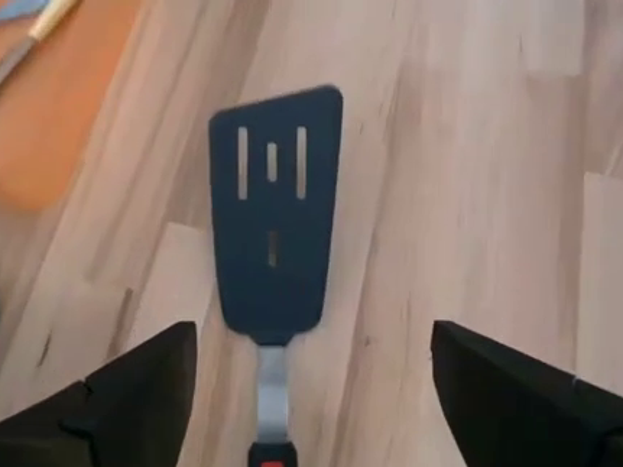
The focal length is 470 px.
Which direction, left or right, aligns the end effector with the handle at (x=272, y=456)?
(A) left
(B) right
(A)
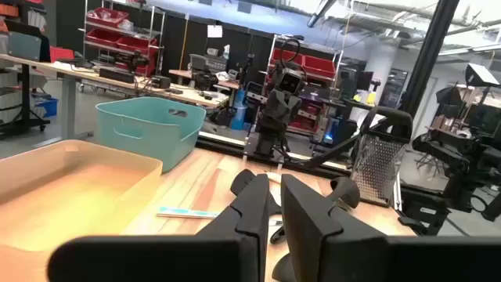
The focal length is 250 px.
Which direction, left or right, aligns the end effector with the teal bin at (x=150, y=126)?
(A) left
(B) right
(A)
